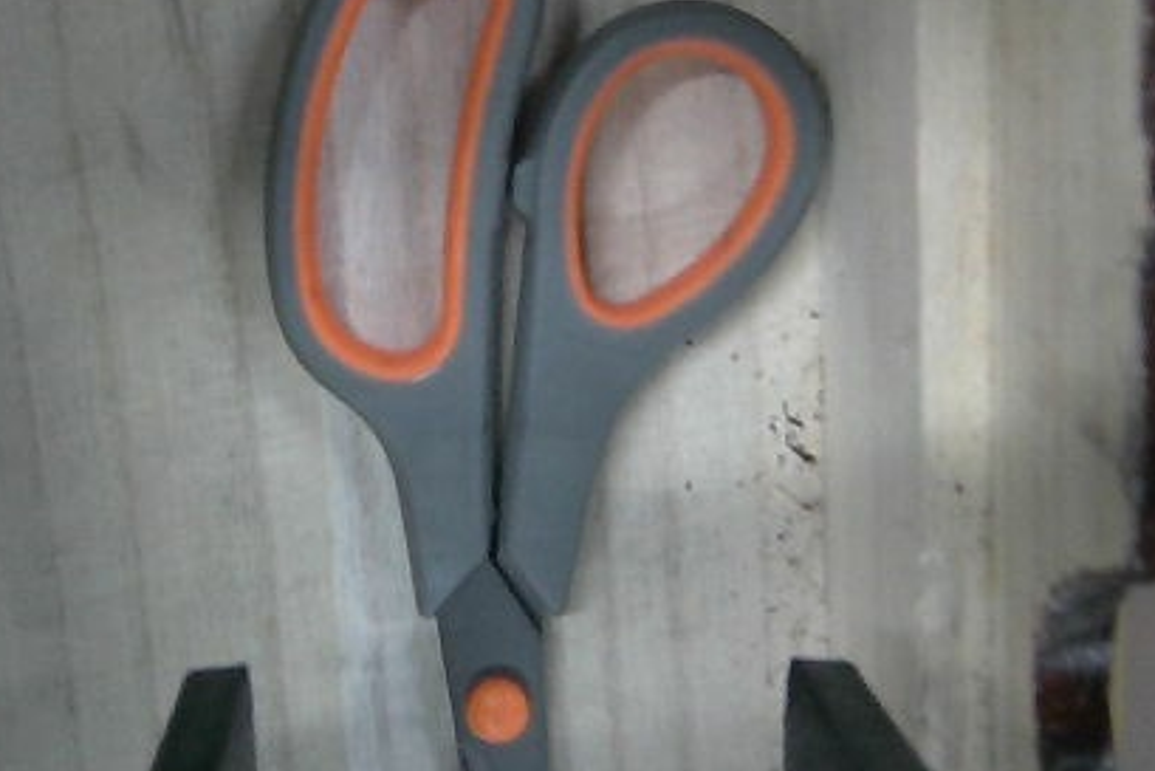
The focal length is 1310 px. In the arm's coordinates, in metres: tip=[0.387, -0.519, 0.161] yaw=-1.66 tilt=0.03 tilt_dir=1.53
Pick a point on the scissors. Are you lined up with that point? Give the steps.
Scissors: at (501, 512)
Going straight down, the gripper lands at: (503, 602)
Error right in the image ≈ 0.000 m
Error up in the image ≈ 0.014 m
Image right, in the arm's axes = (cos(yaw), sin(yaw)) = (cos(-1.66), sin(-1.66)) = (-0.089, -0.996)
Image up, in the arm's axes = (-sin(yaw), cos(yaw)) = (0.996, -0.089)
Move = error right × image right + error up × image up = 0.000 × (-0.089, -0.996) + 0.014 × (0.996, -0.089) = (0.014, -0.001) m
Goal = tip + move = (0.387, -0.519) + (0.014, -0.001) = (0.401, -0.520) m
Length of the move = √(0.014² + (-0.001)²) = 0.014 m
Lined up (within 0.02 m)? 0.014 < 0.02, so yes
